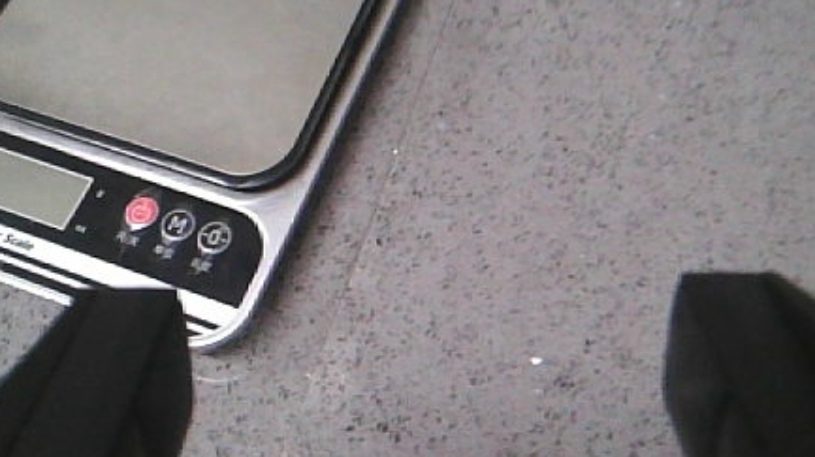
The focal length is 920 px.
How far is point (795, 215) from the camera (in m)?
0.351
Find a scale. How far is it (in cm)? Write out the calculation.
Position in the image: (142, 123)
Opposite edges: (5, 7), (327, 158)
Size in pixels = sqrt((327 - 5)**2 + (158 - 7)**2) = 356 px
Actual size ~ 14.2 cm
Distance from the camera = focal length * actual size / size in pixels = 920 * 14.2 / 356 = 36.7 cm
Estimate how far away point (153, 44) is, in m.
0.357
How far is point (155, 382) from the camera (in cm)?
9.3
